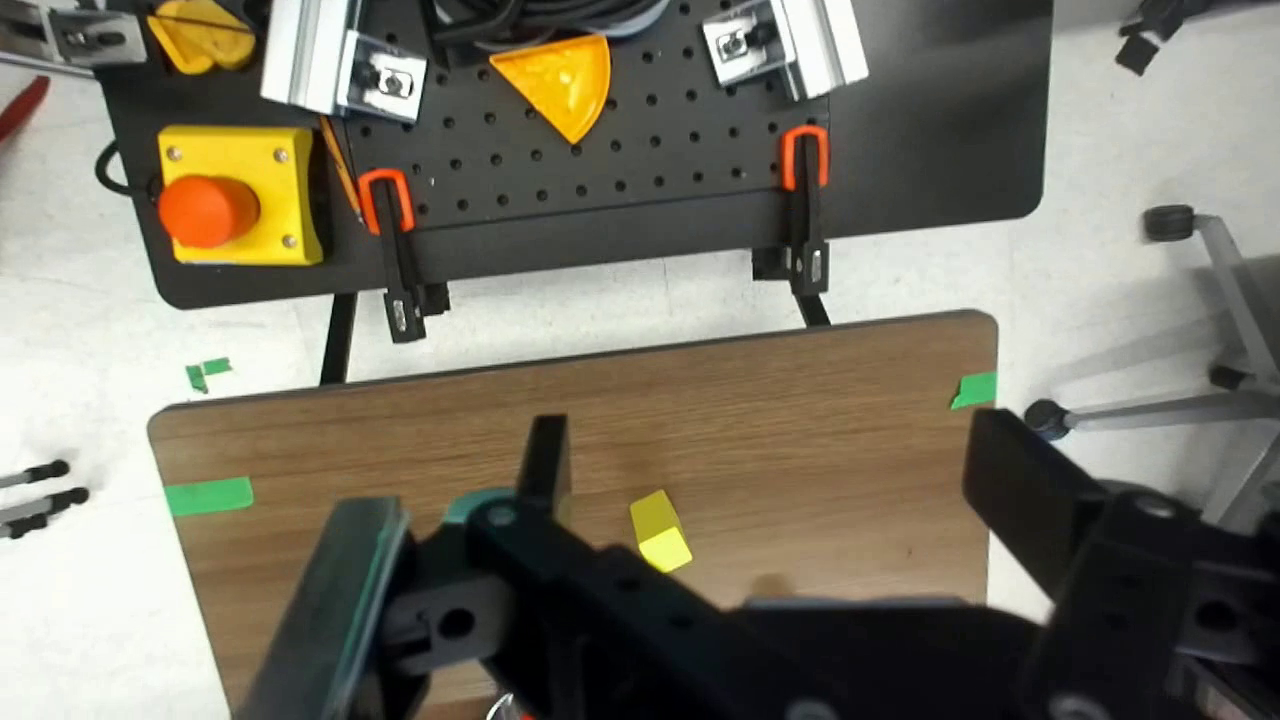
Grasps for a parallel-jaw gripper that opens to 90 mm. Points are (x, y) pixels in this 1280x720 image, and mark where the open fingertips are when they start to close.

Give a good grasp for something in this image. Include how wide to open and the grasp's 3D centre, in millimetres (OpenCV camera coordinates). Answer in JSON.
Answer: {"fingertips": [[621, 521], [703, 535]], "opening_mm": 64, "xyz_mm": [14, 124, 547]}

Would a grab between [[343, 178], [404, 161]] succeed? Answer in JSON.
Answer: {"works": false, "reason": "off_balance"}

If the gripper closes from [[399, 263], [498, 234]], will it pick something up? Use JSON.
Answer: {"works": false, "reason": "finger_hits_object"}

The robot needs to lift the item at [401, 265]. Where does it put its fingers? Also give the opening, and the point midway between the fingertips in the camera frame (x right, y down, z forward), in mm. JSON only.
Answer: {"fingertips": [[370, 256], [426, 249]], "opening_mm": 36, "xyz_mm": [-159, -71, 474]}

